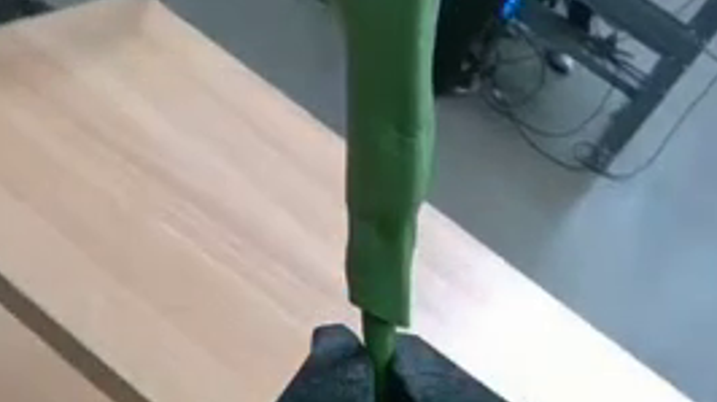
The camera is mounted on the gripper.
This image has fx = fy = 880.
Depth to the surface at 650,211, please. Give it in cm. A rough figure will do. 313 cm
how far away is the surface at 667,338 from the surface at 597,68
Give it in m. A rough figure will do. 1.03 m
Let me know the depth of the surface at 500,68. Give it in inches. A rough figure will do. 127 in
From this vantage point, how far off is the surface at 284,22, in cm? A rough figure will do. 286 cm
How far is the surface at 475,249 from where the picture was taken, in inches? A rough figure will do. 16 in
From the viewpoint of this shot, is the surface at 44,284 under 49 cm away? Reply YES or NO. YES
